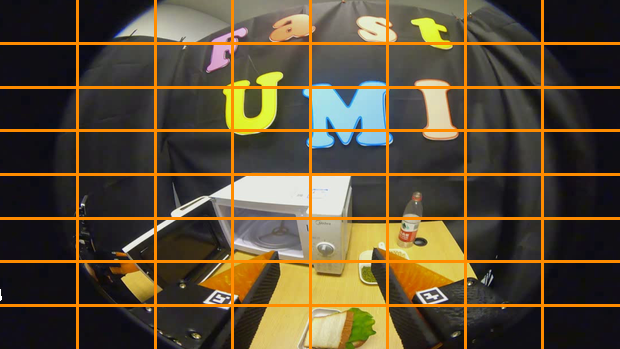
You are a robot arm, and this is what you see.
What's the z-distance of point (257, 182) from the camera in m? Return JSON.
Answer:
{"value_m": 0.628}
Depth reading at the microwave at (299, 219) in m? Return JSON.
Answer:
{"value_m": 0.439}
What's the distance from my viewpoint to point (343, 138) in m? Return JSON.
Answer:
{"value_m": 0.693}
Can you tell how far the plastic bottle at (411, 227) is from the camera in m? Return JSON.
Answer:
{"value_m": 0.492}
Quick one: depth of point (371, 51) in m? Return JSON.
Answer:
{"value_m": 0.572}
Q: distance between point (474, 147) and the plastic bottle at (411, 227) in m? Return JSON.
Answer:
{"value_m": 0.512}
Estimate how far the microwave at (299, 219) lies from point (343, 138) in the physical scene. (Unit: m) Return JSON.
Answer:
{"value_m": 0.414}
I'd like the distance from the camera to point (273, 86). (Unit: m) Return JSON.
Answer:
{"value_m": 0.684}
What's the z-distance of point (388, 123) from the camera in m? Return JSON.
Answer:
{"value_m": 0.637}
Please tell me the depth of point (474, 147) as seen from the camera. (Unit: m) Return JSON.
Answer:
{"value_m": 0.538}
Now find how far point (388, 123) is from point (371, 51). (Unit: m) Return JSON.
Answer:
{"value_m": 0.373}
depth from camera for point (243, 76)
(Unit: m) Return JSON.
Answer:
{"value_m": 0.701}
